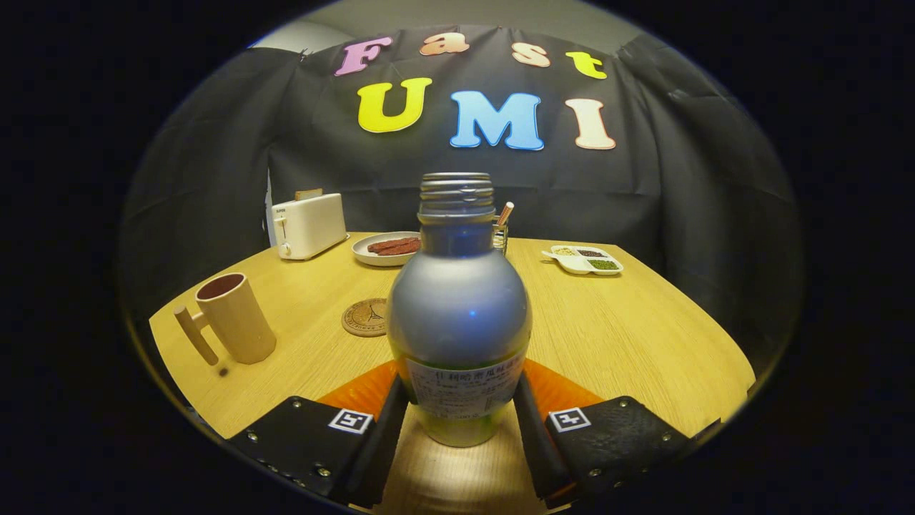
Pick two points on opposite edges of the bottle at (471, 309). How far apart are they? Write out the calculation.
True size ≈ 5.5 cm
Edges: (387, 309), (530, 309)
Apparent size = 530 - 387 = 143 px
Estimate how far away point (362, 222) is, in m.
0.856
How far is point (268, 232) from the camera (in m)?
0.898
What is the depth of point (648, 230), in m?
0.621
